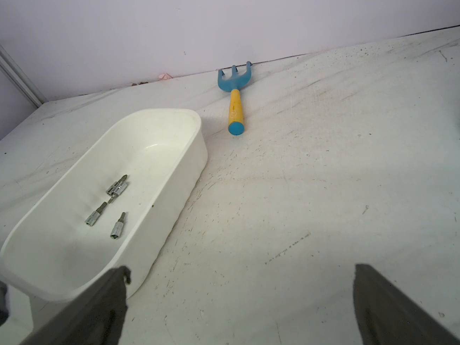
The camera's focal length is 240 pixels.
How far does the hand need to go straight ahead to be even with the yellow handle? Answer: about 0.282 m
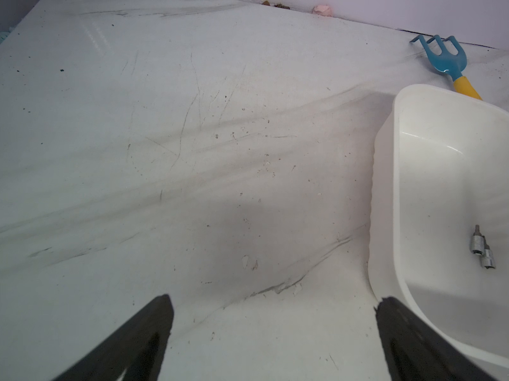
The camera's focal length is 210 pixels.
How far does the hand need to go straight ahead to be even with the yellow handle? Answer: about 0.303 m
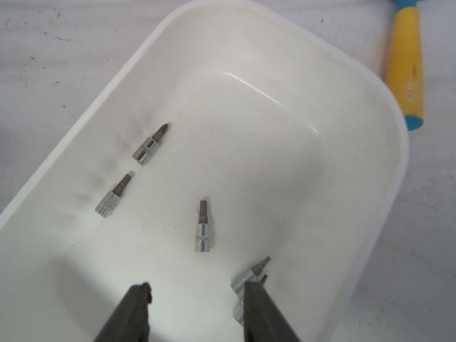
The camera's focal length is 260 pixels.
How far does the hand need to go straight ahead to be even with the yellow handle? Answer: about 0.145 m
